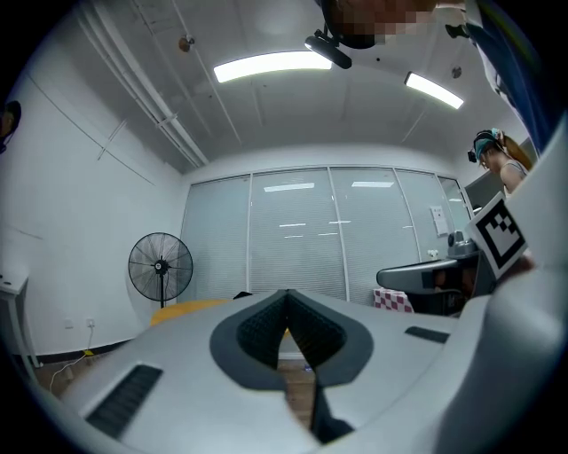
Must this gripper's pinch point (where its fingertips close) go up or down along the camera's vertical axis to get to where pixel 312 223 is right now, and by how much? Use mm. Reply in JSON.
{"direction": "up", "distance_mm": 82}

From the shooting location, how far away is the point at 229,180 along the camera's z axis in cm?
182.4

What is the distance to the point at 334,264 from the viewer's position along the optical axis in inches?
53.84

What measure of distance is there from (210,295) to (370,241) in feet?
6.53

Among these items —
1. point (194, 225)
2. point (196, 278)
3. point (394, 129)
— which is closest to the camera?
point (196, 278)

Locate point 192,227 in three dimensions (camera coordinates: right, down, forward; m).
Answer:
(-1.312, 0.015, 1.663)

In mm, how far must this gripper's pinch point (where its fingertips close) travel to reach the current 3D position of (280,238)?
1404

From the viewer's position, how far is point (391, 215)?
57.21 inches

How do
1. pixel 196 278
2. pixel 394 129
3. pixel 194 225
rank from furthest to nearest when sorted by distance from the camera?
pixel 394 129, pixel 194 225, pixel 196 278

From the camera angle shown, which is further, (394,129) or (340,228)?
(394,129)

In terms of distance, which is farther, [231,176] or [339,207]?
[231,176]

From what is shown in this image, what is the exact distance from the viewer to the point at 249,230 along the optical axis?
157.1 centimetres

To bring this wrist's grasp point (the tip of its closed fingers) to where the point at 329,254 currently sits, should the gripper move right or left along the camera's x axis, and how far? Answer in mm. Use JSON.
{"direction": "right", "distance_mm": 475}

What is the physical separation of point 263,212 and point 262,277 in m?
0.77

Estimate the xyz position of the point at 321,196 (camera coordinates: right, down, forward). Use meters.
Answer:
(0.451, -0.375, 1.613)

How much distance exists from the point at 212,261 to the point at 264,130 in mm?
2281

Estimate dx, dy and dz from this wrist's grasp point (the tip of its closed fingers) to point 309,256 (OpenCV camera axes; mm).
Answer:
(251, 277, 1311)

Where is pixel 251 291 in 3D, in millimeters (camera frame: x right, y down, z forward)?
(-373, 717, 1366)

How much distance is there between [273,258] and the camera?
1.45 metres

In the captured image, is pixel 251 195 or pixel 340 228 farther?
pixel 251 195

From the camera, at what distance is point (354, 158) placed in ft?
5.74

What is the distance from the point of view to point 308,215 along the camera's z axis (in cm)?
155.6

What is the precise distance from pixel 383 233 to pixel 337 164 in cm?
111.1

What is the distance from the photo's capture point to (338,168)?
5.625 ft

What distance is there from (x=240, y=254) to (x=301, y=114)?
257.9 centimetres

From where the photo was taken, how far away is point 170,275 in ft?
4.03

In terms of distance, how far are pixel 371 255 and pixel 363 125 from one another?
239.8 cm
